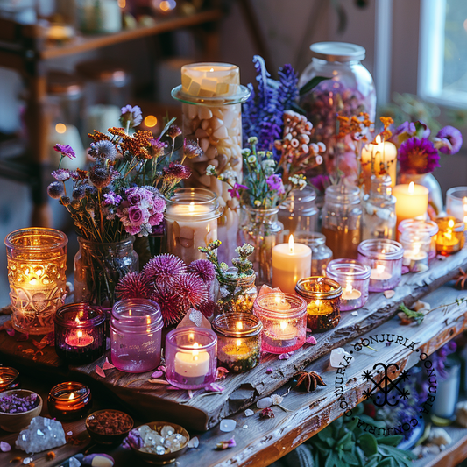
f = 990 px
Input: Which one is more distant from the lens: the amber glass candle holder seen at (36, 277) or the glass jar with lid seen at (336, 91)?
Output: The glass jar with lid, by depth.
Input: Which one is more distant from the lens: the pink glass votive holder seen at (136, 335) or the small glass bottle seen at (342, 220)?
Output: The small glass bottle, by depth.
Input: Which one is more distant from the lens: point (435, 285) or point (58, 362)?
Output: Point (435, 285), by depth.
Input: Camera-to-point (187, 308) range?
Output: It's roughly 1.24 m from the lens.
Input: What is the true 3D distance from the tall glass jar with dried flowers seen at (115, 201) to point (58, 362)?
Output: Roughly 0.21 m.
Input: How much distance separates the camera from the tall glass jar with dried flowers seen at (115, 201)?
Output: Roughly 1.18 m.
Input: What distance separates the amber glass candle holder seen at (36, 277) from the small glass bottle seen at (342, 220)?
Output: 0.46 m or so.
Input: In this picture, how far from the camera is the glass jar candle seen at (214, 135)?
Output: Depth: 1.33 m.
